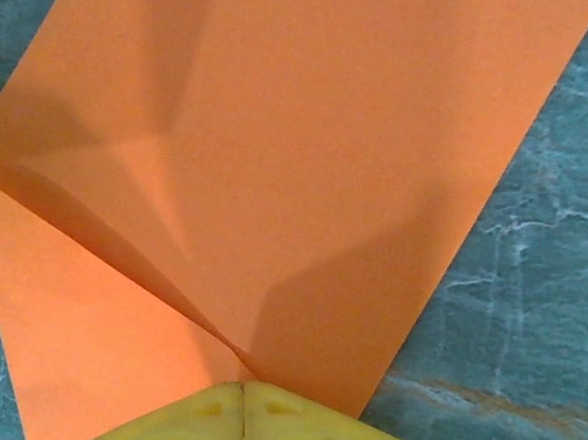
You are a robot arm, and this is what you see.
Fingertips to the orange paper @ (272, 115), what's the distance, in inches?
About 2.2 inches from the orange paper @ (272, 115).

